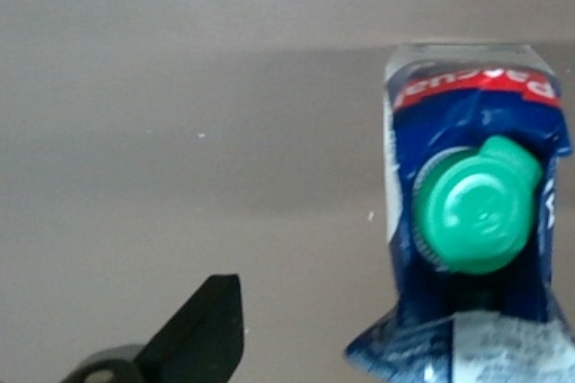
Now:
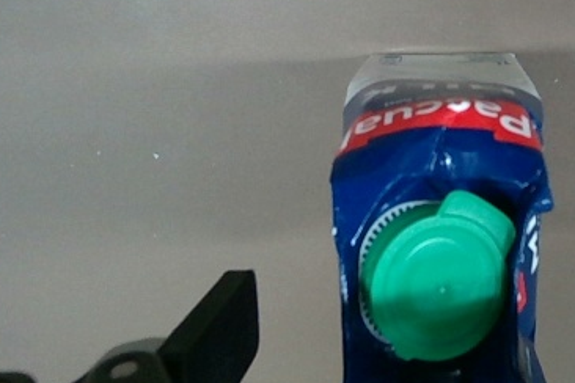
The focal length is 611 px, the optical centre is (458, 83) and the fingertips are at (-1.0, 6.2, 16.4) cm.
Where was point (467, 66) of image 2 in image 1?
[489, 54]
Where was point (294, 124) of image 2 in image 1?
[328, 107]
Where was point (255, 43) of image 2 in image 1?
[294, 33]
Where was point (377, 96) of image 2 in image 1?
[420, 68]
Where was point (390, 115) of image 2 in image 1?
[436, 80]
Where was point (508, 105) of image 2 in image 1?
[534, 74]
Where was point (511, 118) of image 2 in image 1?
[536, 83]
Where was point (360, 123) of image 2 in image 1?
[410, 87]
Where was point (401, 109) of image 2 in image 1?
[444, 75]
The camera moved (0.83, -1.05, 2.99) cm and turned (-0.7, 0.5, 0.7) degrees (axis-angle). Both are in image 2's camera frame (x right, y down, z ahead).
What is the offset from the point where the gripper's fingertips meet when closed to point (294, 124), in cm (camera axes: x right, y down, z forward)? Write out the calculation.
Same point in image 1: (328, 107)
Lens distortion: small
With the camera's turn undone = (328, 107) rotated by (0.7, -0.5, -0.7) degrees = (323, 101)
Parallax in x = 323 - 294 = 29 px
Pixels from centre = 323 - 458 = -135 px
Depth = (focal length * move right - pixels from centre * move ahead) / parallax = (611 * 0.83 - (-135) * 2.99) / 29 = (507.13 - (-403.65)) / 29 = 910.78 / 29 = 31.4 cm
Right of the camera = (x - centre x) * depth / focal length = (294 - 458) * 31.4 / 611 = -8.4 cm
Down from the camera = (y - centre y) * depth / focal length = (124 - 83) * 31.4 / 611 = 2.1 cm
From the fingertips = (right, down, depth) - fingertips = (-8.4, 2.1, 31.4) - (-1.0, 6.2, 16.4) = (-7.4, -4.1, 15.0) cm
Between the fingers? no
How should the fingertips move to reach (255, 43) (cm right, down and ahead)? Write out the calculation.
Same point in image 1: (294, 33)
Lens distortion: small
With the camera's turn undone = (294, 33) rotated by (0.7, -0.5, -0.7) degrees = (287, 27)
Parallax in x = 287 - 255 = 32 px
Pixels from centre = 287 - 458 = -171 px
Depth = (focal length * move right - pixels from centre * move ahead) / parallax = (611 * 0.83 - (-171) * 2.99) / 32 = (507.13 - (-511.29)) / 32 = 1018.42 / 32 = 31.8 cm
Right of the camera = (x - centre x) * depth / focal length = (255 - 458) * 31.8 / 611 = -10.6 cm
Down from the camera = (y - centre y) * depth / focal length = (43 - 83) * 31.8 / 611 = -2.1 cm
From the fingertips = (right, down, depth) - fingertips = (-10.6, -2.1, 31.8) - (-1.0, 6.2, 16.4) = (-9.6, -8.3, 15.4) cm
Between the fingers? no
